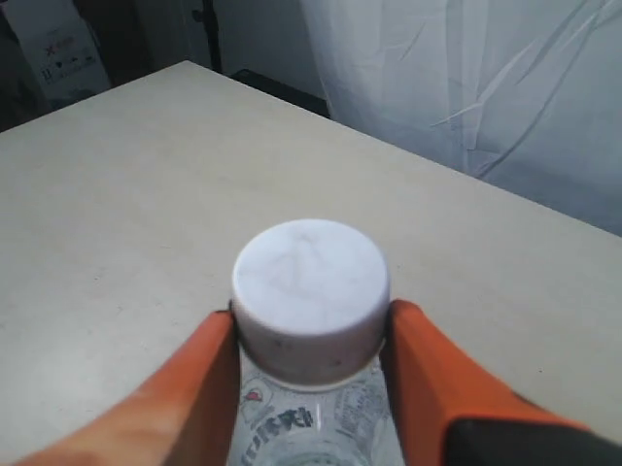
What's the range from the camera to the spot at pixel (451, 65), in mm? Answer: About 602 mm
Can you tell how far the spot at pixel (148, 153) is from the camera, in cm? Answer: About 64.2 cm
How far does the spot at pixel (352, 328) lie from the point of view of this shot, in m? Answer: About 0.100 m
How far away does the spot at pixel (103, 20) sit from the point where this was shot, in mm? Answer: About 1433 mm
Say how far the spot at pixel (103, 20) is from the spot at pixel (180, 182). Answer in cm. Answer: About 109.0 cm
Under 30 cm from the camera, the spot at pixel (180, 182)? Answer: No
